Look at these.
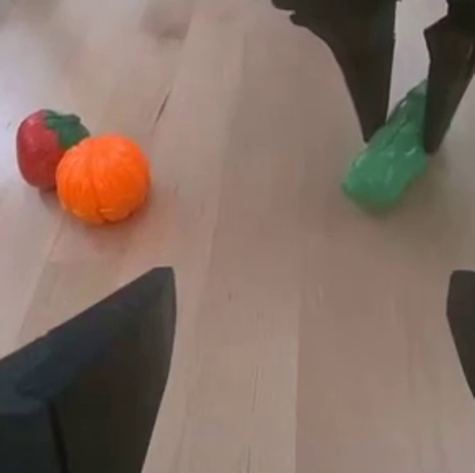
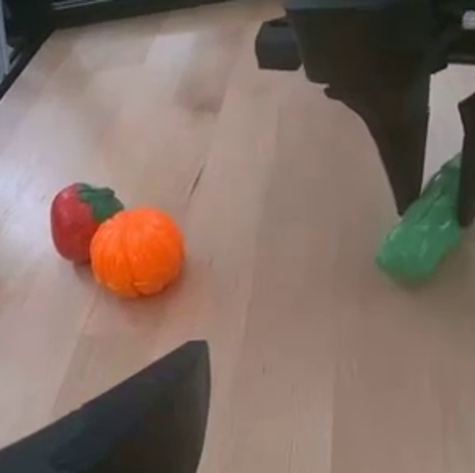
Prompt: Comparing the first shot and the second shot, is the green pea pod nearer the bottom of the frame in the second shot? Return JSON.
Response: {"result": "yes"}

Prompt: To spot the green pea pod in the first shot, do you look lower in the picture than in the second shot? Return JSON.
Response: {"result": "no"}

